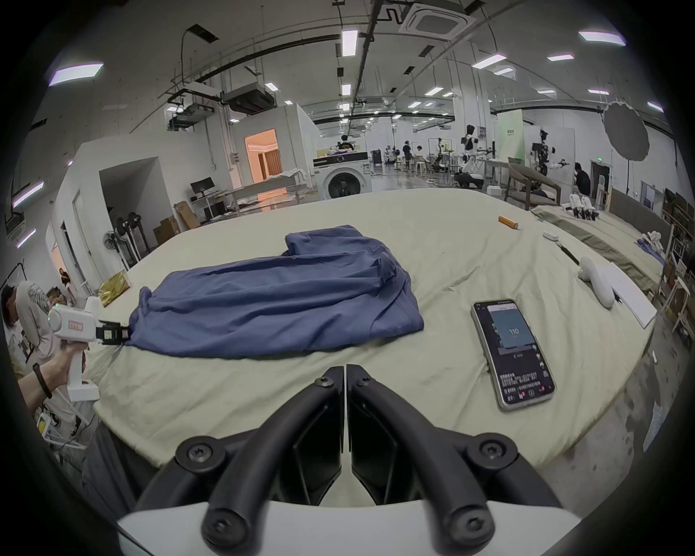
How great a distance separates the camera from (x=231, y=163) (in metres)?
5.38

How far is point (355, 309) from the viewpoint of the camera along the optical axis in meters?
0.27

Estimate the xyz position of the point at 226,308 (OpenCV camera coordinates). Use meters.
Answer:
(-0.216, 0.053, 0.324)

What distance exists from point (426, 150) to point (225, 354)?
8778 millimetres

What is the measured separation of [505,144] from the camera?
341.1 cm

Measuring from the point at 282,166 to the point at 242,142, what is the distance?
5.801 ft

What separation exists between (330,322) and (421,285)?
15.8 centimetres

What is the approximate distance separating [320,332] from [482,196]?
1012mm

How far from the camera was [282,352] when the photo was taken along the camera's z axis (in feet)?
0.78

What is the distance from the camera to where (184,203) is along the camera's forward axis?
14.056ft

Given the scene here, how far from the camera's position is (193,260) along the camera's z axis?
1.907ft

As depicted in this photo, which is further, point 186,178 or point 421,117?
point 421,117

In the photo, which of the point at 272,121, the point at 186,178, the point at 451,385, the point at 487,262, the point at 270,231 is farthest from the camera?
the point at 272,121

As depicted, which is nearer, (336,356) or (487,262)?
(336,356)

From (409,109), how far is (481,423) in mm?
9294

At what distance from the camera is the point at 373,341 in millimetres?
236

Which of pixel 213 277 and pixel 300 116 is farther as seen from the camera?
pixel 300 116

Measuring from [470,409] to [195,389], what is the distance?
1.039 ft

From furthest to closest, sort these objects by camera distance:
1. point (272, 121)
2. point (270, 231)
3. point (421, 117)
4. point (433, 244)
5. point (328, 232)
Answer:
point (421, 117) → point (272, 121) → point (270, 231) → point (328, 232) → point (433, 244)

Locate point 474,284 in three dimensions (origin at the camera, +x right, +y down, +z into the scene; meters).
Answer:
(0.203, 0.010, 0.289)

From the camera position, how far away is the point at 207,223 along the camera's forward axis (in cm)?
484.2

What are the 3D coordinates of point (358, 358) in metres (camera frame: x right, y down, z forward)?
(0.012, 0.090, 0.220)

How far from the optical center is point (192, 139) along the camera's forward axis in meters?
4.16
